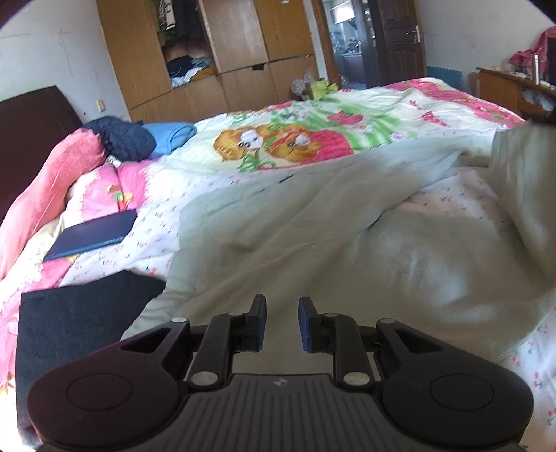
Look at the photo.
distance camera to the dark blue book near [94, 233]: 0.474 metres
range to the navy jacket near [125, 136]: 0.662 metres
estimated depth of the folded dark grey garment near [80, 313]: 0.222 metres
